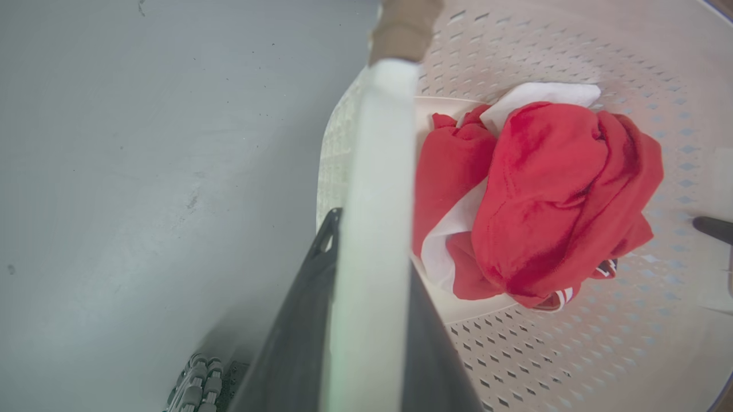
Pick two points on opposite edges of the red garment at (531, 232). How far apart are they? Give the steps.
True span ≈ 14.3 cm
Edges: (522, 304), (549, 103)
Span in pixels = sqrt((549 - 522)^2 + (304 - 103)^2) = 203 px
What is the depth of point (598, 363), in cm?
21.2
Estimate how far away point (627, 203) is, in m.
0.175
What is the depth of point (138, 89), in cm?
21.8
